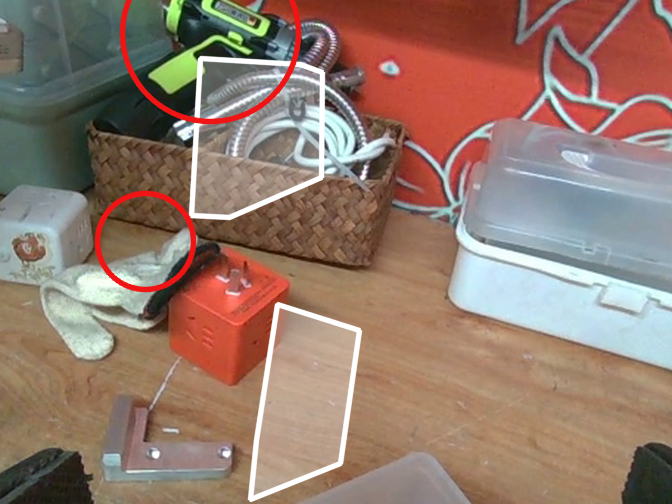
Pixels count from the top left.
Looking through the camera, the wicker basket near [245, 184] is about 48.0cm away.
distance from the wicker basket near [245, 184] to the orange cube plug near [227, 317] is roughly 15.7cm
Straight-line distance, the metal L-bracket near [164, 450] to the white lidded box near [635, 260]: 35.0cm.
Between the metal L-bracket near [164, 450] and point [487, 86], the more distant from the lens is point [487, 86].
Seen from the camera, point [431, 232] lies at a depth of 59.5cm.
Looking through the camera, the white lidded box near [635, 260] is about 41.6cm away.
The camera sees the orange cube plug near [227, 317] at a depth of 35.6cm.
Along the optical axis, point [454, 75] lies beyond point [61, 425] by 24.1cm.
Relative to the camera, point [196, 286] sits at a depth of 37.2cm.
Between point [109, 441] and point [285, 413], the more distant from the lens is point [285, 413].
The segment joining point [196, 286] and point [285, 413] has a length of 10.1cm.
